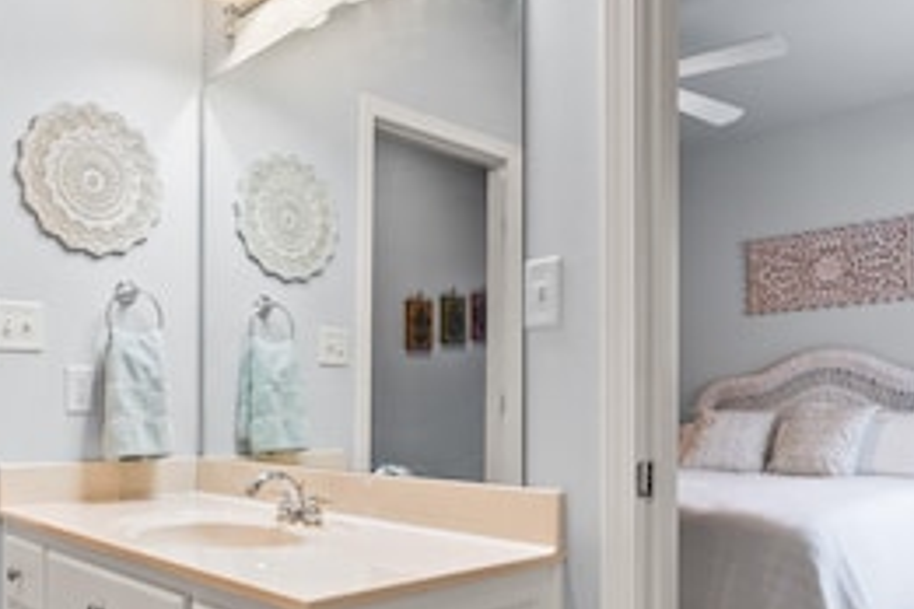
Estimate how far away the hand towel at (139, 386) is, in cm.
219.5
